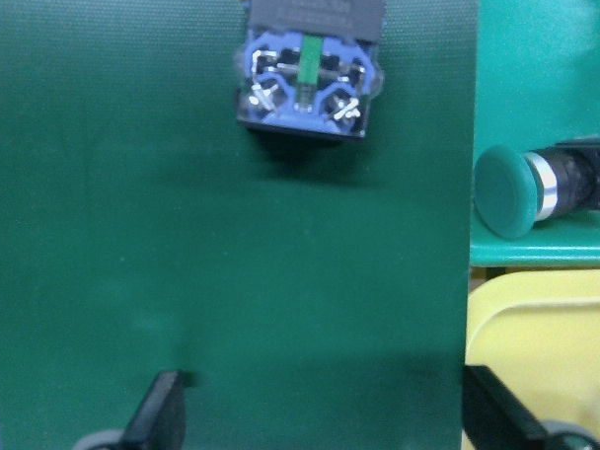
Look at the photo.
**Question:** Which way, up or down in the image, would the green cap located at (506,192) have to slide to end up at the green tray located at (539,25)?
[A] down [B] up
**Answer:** B

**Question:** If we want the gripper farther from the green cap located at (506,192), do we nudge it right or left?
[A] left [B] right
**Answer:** A

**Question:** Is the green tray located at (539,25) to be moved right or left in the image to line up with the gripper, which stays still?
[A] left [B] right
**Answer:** A

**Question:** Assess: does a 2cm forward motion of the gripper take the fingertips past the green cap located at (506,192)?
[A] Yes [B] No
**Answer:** B

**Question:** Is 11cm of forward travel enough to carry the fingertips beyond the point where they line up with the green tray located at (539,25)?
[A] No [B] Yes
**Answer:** B

